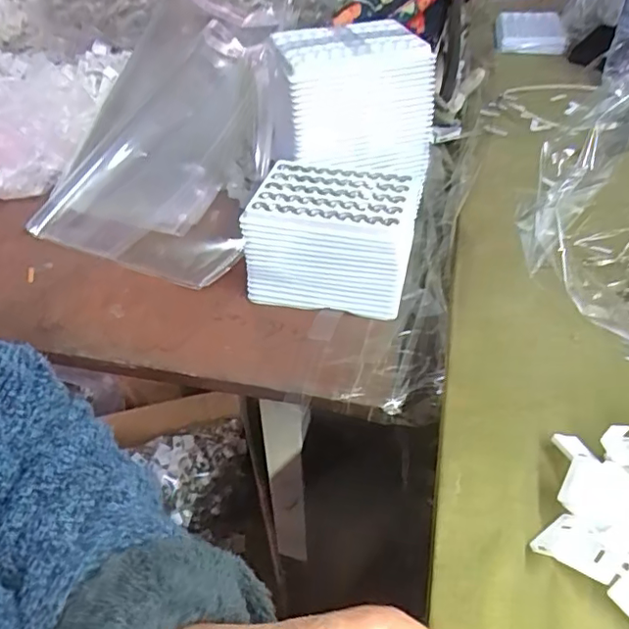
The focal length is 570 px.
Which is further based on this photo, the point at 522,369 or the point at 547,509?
the point at 522,369

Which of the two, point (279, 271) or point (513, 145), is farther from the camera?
point (513, 145)

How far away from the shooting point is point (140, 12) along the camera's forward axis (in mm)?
769

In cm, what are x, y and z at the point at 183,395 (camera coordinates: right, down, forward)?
(-22.1, 13.7, 97.1)

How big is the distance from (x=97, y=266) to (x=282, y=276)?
0.19 meters

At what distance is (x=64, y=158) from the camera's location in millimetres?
626

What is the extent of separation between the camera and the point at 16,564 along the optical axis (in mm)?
246

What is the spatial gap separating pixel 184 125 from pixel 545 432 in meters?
0.61

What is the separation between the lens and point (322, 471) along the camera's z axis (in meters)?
0.58

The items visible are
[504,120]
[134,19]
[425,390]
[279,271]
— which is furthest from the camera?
[134,19]

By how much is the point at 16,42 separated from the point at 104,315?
2.522ft

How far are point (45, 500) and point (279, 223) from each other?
25.3 centimetres

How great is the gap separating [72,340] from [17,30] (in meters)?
0.80

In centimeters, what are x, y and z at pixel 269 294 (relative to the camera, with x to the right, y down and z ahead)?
(-3.8, -1.7, 48.6)

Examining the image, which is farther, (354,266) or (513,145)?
(513,145)

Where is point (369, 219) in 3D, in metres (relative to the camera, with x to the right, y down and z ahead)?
(0.041, -0.069, 0.421)

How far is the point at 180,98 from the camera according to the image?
0.77m

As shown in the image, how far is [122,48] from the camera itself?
82.2 centimetres

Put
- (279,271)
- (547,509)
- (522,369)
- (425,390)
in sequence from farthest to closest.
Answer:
1. (279,271)
2. (425,390)
3. (522,369)
4. (547,509)

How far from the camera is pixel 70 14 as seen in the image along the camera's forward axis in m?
0.83

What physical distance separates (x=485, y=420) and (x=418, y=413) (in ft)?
0.25

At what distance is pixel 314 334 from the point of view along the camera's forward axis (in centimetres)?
46.4

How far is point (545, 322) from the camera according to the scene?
1.286ft
